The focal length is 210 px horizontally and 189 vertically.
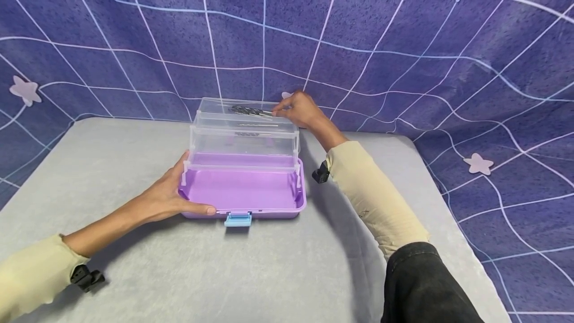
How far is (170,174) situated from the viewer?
0.421m

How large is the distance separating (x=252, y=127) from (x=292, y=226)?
268mm

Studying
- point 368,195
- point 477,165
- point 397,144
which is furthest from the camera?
point 397,144

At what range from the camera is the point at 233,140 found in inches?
23.31

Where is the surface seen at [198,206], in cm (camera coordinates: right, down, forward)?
(-17.2, 9.0, 38.9)

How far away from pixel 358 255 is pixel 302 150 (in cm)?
32.5

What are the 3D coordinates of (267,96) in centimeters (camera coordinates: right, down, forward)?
(-6.4, -18.7, 55.3)

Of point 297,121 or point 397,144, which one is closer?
point 297,121

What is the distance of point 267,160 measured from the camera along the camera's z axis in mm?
522

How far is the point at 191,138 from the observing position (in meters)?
0.467

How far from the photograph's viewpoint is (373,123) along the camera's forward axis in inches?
26.09

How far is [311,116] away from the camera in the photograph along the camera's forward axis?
44.3 cm

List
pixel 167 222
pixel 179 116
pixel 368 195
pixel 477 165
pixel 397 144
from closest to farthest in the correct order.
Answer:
pixel 368 195 → pixel 167 222 → pixel 477 165 → pixel 179 116 → pixel 397 144

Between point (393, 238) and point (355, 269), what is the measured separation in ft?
0.594

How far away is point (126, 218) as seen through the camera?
1.138ft

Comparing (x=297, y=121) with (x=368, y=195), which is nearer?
(x=368, y=195)

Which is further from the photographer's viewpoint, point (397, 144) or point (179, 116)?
point (397, 144)

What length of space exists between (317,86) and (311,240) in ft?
1.295

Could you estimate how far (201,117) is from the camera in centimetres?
50.2

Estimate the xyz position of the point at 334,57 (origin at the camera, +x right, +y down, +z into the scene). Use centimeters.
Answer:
(8.1, -22.1, 41.1)

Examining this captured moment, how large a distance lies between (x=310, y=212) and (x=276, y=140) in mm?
242

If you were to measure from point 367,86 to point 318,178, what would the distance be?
0.844 ft

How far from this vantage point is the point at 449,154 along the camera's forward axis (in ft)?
1.918
